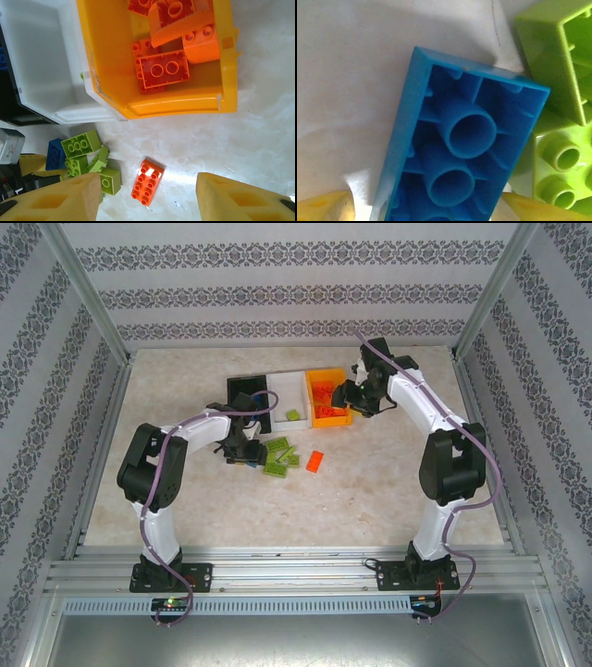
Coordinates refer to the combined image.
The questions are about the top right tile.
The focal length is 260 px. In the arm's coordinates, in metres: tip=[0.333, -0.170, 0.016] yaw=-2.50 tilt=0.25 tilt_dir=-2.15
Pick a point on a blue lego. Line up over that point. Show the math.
Blue lego: at (457, 166)
Spot straight below the gripper: (422, 203)
Gap right in the picture ≈ 0.005 m
Gap up in the picture ≈ 0.027 m
Picture right, in the arm's axes = (cos(yaw), sin(yaw)) = (cos(-2.50), sin(-2.50)) = (-0.801, -0.598)
Picture up, in the arm's axes = (-sin(yaw), cos(yaw)) = (0.598, -0.801)
Move = gap right × picture right + gap up × picture up = 0.005 × (-0.801, -0.598) + 0.027 × (0.598, -0.801) = (0.012, -0.025) m
Target = tip + move = (0.333, -0.170) + (0.012, -0.025) = (0.345, -0.195) m
Length of the move = √(0.012² + (-0.025)²) = 0.028 m
Lined up to begin with (within 0.02 m)? 0.028 ≥ 0.02, so no
